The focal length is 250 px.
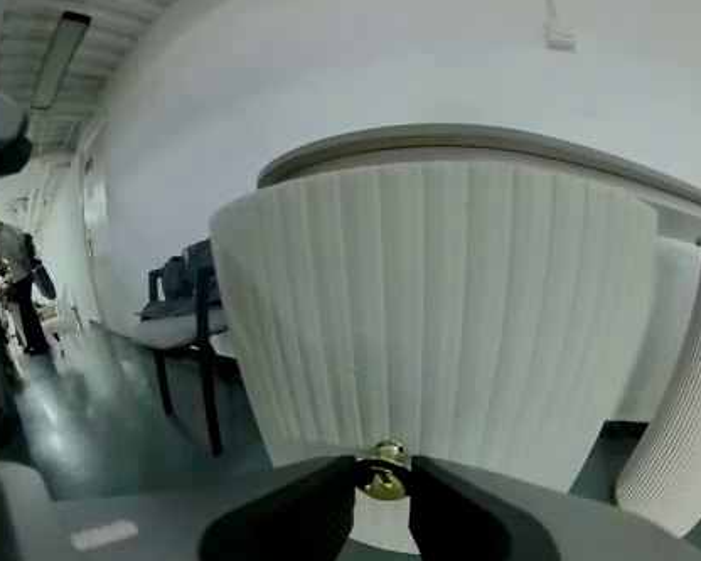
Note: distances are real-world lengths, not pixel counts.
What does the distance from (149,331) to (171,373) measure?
2.582 ft

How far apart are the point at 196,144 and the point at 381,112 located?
0.963 meters

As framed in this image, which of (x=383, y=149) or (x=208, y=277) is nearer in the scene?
(x=383, y=149)

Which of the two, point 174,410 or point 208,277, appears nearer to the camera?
point 208,277

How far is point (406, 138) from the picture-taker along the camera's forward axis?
182 mm

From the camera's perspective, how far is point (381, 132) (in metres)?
0.186

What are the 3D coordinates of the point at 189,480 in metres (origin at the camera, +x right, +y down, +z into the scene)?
(-0.570, 0.633, 0.622)

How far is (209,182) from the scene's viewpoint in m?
1.162

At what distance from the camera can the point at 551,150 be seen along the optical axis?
15.8 cm

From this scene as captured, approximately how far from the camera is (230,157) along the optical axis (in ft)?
3.552

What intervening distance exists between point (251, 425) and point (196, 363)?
0.793 m

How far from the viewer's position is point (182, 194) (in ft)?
4.165

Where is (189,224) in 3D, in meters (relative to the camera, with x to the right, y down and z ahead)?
(-0.852, -0.317, 1.278)

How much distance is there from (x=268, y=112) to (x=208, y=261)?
2.172 ft

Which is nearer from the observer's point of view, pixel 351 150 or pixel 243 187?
pixel 351 150

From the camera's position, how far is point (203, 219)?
1.222 m

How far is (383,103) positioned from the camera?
77.0 centimetres
